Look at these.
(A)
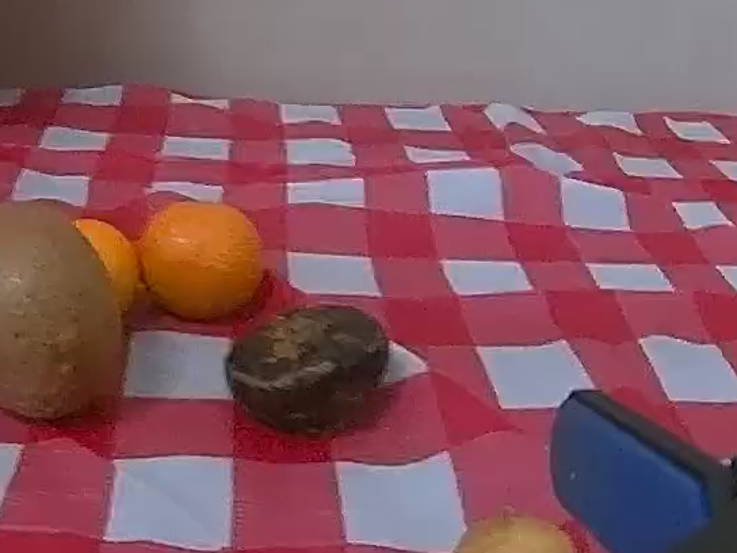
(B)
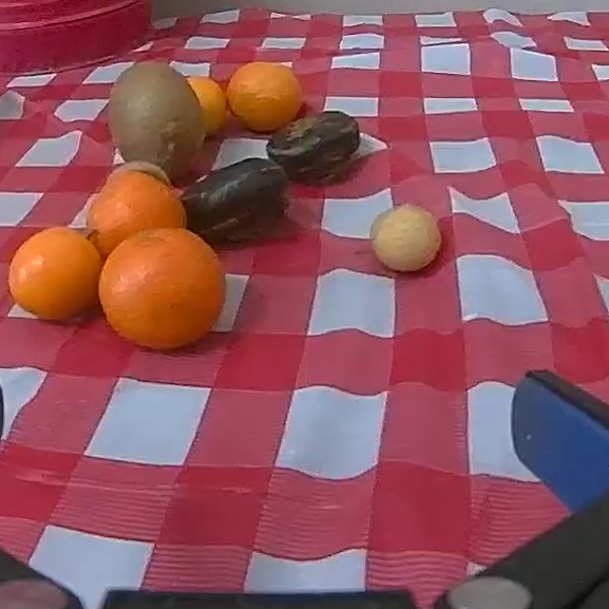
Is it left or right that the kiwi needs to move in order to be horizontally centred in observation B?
right
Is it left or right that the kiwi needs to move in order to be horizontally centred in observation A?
right
